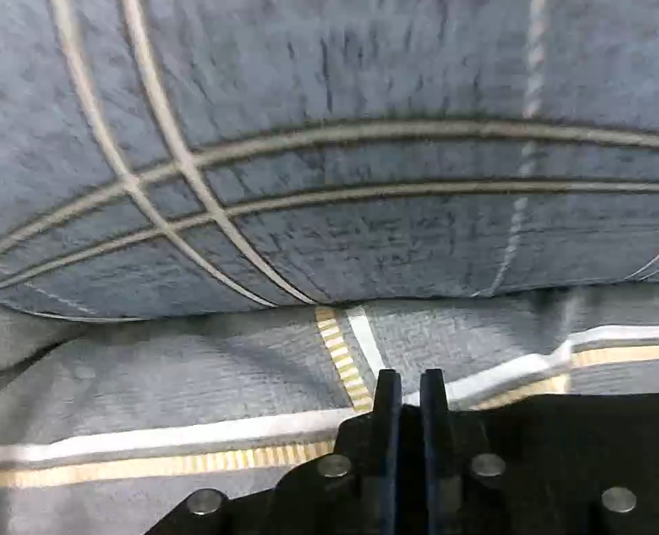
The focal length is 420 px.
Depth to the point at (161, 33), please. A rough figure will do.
69 millimeters
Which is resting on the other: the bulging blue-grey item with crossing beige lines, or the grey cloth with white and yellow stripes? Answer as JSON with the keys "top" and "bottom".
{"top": "blue-grey item with crossing beige lines", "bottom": "grey cloth with white and yellow stripes"}
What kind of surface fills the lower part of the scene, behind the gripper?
It is a grey fabric surface with white and yellow stripes.
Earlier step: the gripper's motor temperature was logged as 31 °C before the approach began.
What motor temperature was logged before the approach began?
The logged motor temperature was 31 °C.
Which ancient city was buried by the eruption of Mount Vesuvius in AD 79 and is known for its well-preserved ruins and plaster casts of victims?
The city was Pompeii.
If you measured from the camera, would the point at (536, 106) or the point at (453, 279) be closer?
the point at (536, 106)
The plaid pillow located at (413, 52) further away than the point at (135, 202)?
no
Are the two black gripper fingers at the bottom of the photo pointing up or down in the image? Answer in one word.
Up
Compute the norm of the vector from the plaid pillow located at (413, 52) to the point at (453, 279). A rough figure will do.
81 millimeters
